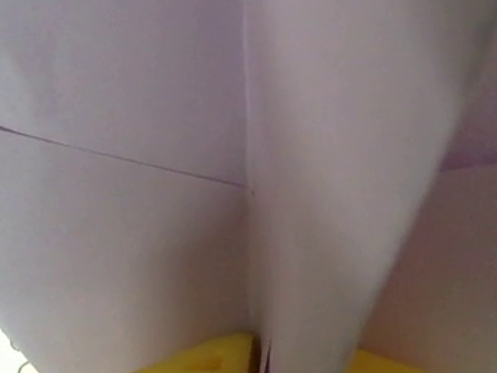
<question>tell me up or down in the wrist image to point at the lilac wings at 84,58</question>
<answer>Up.</answer>
<question>Can you confirm the lilac wings at 84,58 lies to the right of the end effector?</question>
<answer>No.</answer>
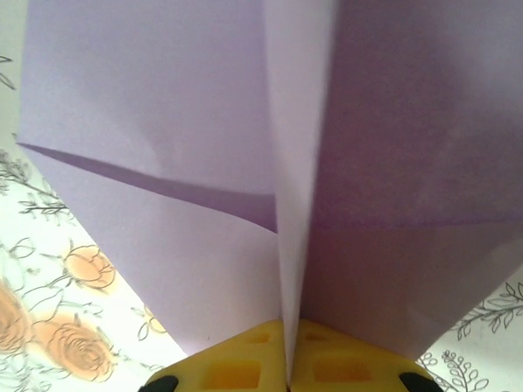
<question>tell me up or down in the wrist image to point at the paper plane at 166,161</question>
<answer>Up.</answer>
<question>Can you confirm the paper plane at 166,161 lies to the right of the end effector?</question>
<answer>No.</answer>
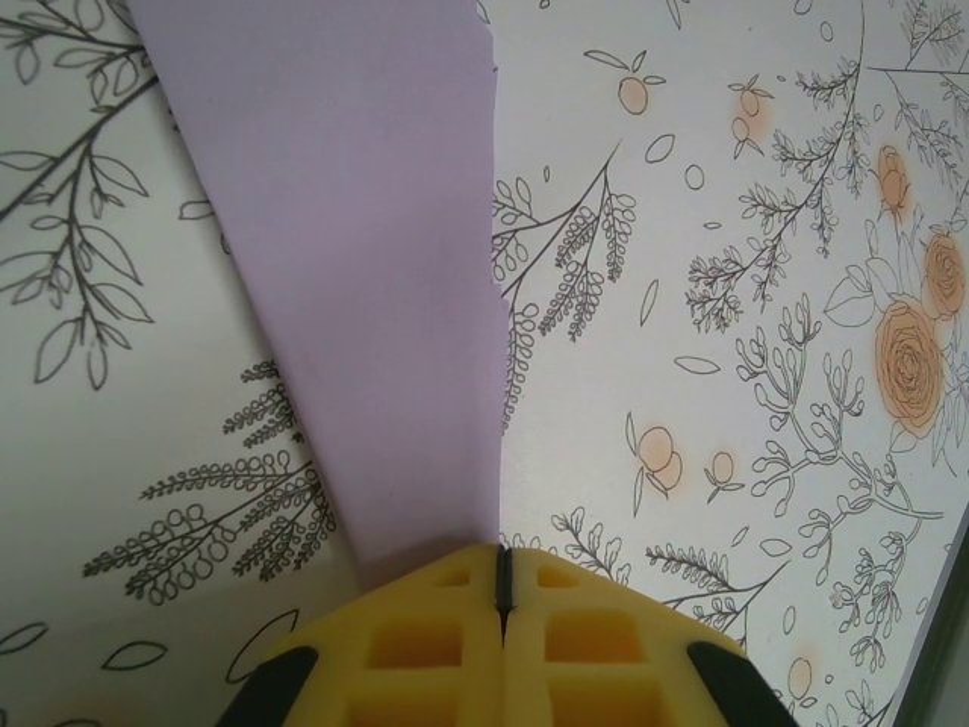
<question>tell me up or down in the wrist image to point at the paper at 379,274</question>
<answer>Up.</answer>
<question>Can you confirm the paper lies to the right of the end effector?</question>
<answer>No.</answer>
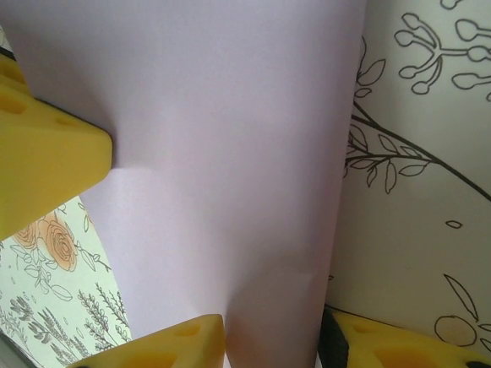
<question>tell me up or down in the wrist image to point at the sheet at 228,170</question>
<answer>Up.</answer>
<question>Can you confirm the sheet at 228,170 lies to the right of the end effector?</question>
<answer>No.</answer>
